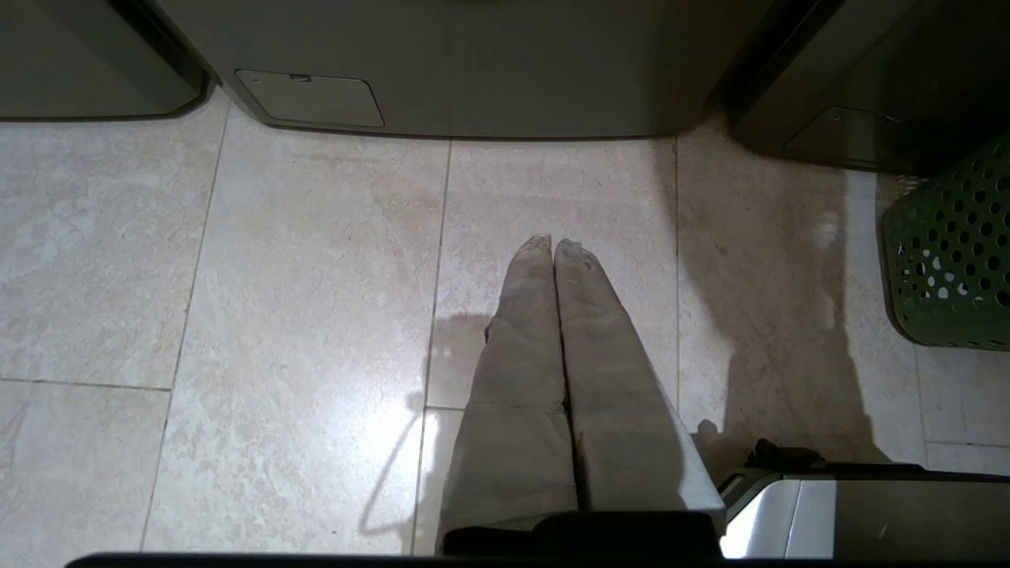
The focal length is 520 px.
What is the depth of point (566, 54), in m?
0.555
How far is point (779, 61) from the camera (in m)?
0.608
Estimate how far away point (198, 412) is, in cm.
67.5
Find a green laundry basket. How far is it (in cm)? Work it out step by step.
Pixel: (948, 219)
Edges: (946, 172), (946, 345)
Size in pixels = 345 - 172 = 173 px
Actual size ≈ 21.3 cm
Depth = focal length * actual size / size in pixels = 520 * 21.3 / 173 = 64.0 cm
